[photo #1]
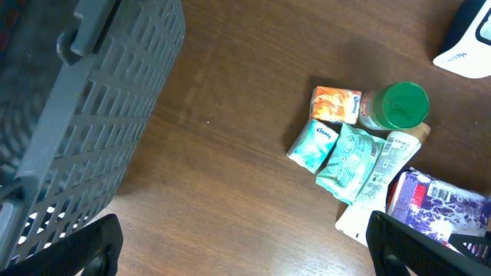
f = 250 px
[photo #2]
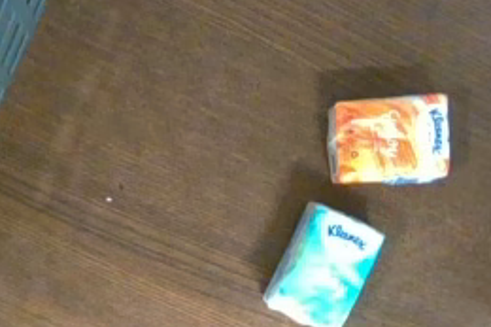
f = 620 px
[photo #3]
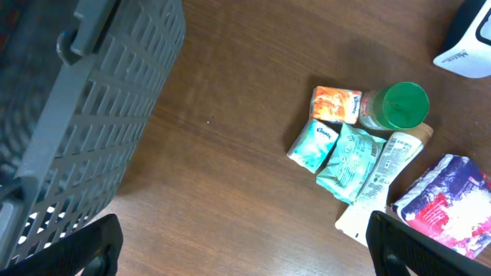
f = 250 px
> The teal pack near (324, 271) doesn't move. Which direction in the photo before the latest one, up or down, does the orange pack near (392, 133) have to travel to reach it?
down
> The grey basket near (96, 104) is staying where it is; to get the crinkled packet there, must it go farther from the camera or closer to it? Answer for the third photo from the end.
closer
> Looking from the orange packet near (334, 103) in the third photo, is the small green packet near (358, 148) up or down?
down
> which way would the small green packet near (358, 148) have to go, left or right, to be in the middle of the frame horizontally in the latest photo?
left
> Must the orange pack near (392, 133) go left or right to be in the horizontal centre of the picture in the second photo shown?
left
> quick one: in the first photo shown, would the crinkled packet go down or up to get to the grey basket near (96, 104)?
up
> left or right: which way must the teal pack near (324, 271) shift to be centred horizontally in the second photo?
left
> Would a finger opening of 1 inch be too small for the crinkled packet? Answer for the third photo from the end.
yep
